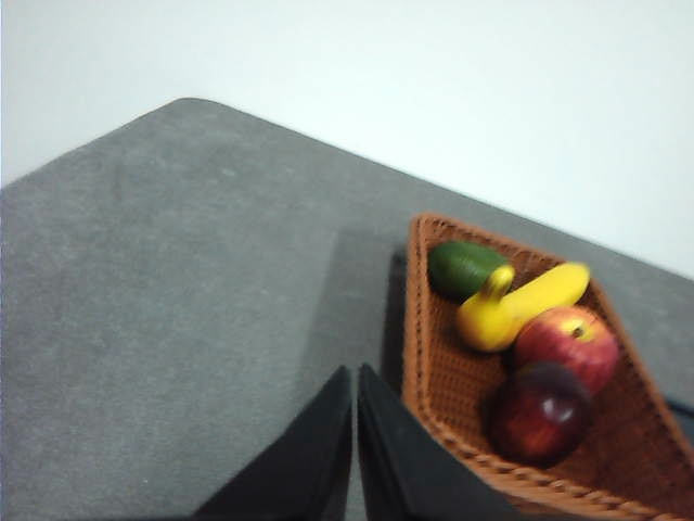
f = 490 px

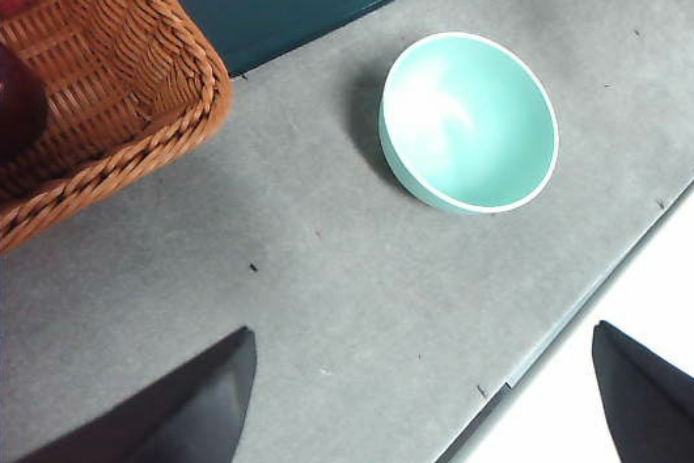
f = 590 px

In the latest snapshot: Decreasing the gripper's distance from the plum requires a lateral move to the left.
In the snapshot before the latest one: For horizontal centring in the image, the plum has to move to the left.
